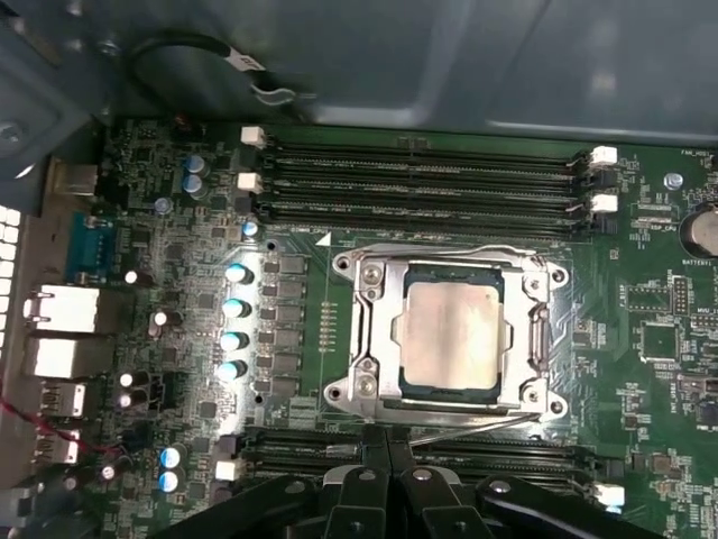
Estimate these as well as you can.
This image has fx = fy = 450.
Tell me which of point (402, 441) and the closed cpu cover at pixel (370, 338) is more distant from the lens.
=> The closed cpu cover at pixel (370, 338)
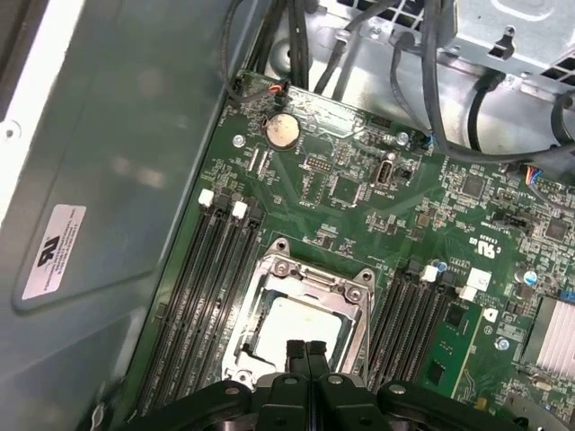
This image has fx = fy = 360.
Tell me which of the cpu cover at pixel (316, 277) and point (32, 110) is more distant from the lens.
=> The cpu cover at pixel (316, 277)
